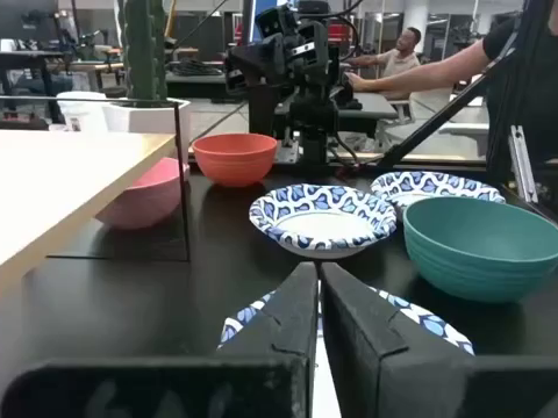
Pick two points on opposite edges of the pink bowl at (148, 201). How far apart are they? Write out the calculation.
Actual size ≈ 10.9 cm
Edge pixels: (117, 228), (178, 176)
Size in pixels = √((178 - 117)² + (228 - 176)²) = 80 px
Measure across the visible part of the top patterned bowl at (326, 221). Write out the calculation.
Actual size ≈ 17.7 cm
Edge pixels: (251, 221), (395, 221)
Size in pixels = 395 - 251 = 144 px
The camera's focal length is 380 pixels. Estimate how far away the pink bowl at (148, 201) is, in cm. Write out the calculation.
Distance from the camera = focal length × actual size / size in pixels = 380 × 10.9 / 80 = 51.8 cm
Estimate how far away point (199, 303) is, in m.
0.375
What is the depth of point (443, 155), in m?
0.839
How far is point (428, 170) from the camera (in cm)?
75.7
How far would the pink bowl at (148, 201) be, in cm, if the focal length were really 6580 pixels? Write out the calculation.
Distance from the camera = focal length × actual size / size in pixels = 6580 × 10.9 / 80 = 896.5 cm
